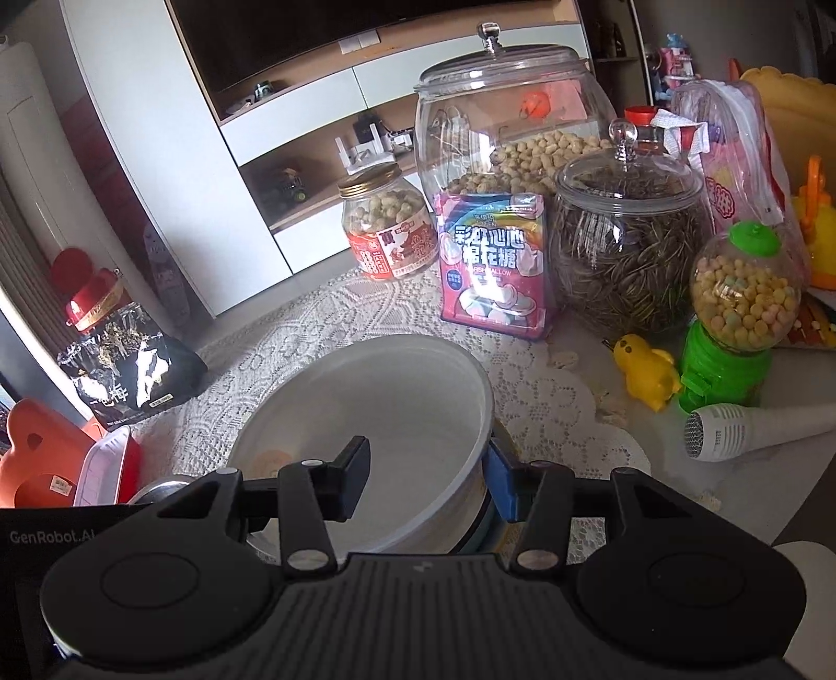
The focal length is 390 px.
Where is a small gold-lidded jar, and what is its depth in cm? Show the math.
Position in the image: (386, 225)
Edge pixels: (345, 234), (426, 205)
Apparent size = √((426 − 345)² + (234 − 205)²) = 86 px
Physical size ≈ 11.5 cm
Depth = focal length × physical size / apparent size = 390 × 11.5 / 86 = 52.2 cm
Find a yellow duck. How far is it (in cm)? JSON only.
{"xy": [648, 372], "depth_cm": 26.5}
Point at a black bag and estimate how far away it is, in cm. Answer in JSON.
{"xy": [126, 361], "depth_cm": 42.9}
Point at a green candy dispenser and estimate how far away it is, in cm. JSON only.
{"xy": [736, 313], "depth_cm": 18.6}
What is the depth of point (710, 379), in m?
0.22
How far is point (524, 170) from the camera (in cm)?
39.2
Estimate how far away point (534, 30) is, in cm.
127.3
